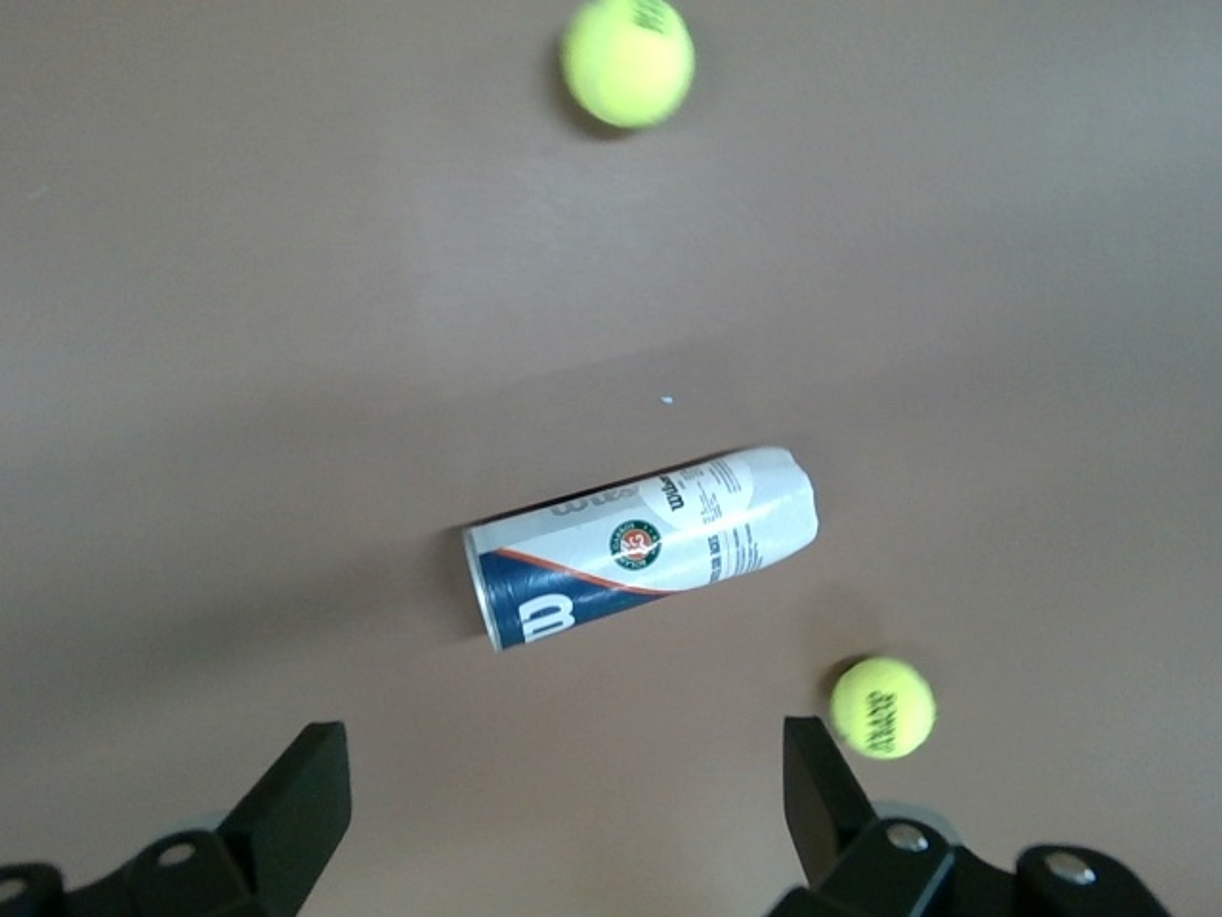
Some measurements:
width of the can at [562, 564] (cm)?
roughly 7.0 centimeters
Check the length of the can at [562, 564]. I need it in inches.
roughly 8.2 inches
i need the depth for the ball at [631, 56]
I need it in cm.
roughly 38.1 centimeters
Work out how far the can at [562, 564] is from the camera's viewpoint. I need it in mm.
roughly 416 millimeters
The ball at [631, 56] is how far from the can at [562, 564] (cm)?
roughly 27.3 centimeters
